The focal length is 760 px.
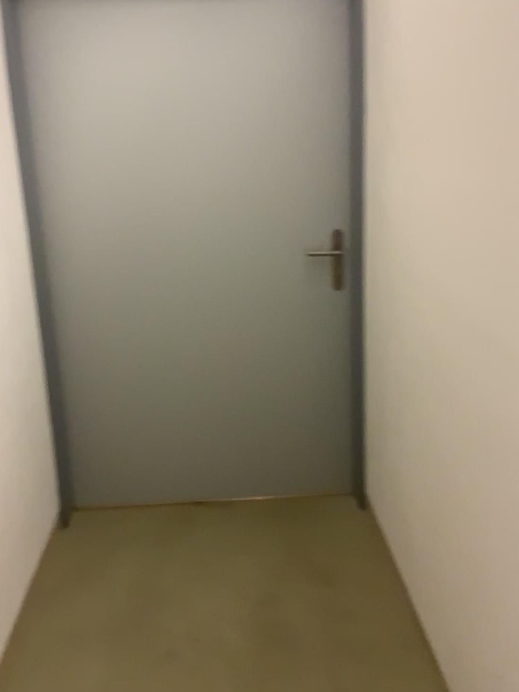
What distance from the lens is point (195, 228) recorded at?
2820 mm

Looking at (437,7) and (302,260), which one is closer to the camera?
(437,7)

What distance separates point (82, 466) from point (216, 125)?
4.70 ft

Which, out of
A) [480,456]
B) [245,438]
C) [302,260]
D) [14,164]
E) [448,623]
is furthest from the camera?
[245,438]

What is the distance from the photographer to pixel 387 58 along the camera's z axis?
2.31 meters

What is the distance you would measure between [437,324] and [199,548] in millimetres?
1344

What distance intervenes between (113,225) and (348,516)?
143cm

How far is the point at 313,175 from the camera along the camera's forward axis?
9.13 ft

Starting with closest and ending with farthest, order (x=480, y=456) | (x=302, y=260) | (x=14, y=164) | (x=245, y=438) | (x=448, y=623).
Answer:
(x=480, y=456) < (x=448, y=623) < (x=14, y=164) < (x=302, y=260) < (x=245, y=438)

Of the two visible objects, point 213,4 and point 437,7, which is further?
point 213,4

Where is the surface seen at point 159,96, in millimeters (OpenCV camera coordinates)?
(-353, -884, 2683)

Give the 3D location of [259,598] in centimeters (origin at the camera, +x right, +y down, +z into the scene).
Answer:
(0, 81, 249)

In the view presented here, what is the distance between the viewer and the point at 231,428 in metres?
3.06

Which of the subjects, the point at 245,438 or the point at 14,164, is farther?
the point at 245,438

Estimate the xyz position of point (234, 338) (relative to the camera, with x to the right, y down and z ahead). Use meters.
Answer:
(-0.10, -0.03, 2.95)

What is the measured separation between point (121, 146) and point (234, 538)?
4.90 feet

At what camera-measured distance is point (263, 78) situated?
2.68m

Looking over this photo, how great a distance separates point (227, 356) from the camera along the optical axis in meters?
2.97

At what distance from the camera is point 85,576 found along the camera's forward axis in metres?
2.61

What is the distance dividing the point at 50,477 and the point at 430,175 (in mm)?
1768

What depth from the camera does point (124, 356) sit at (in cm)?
295

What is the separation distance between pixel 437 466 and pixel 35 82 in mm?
1872

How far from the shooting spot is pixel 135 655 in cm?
224
